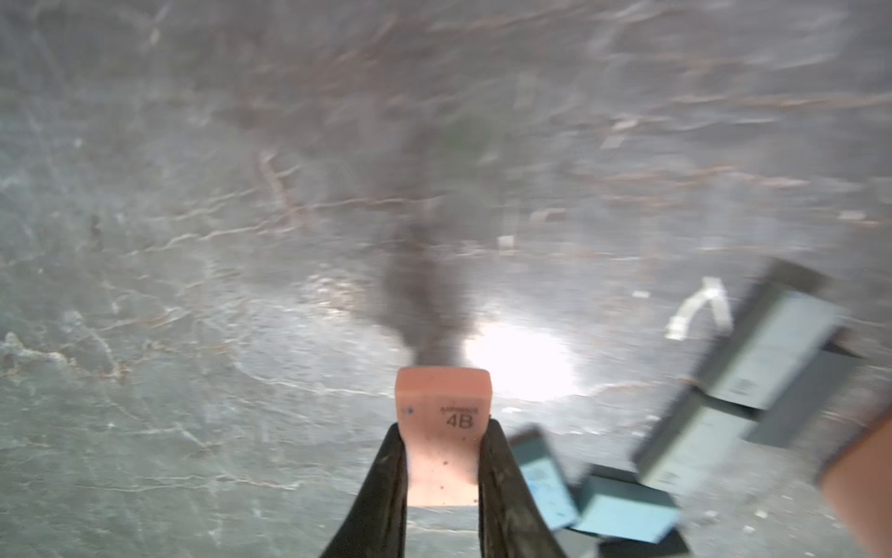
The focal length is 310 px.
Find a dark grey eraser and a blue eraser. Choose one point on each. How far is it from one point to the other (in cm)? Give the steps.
Dark grey eraser: at (810, 392), depth: about 11.8 cm
Blue eraser: at (627, 510), depth: about 14.0 cm
Difference in the image plane: about 8.1 cm
Depth difference = 14.0 - 11.8 = 2.2 cm
Total distance = sqrt(difference in the image plane^2 + depth difference^2) = sqrt(8.1^2 + 2.2^2) = 8.4 cm
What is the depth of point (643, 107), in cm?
8.7
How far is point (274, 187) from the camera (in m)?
0.091
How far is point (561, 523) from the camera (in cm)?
14.0
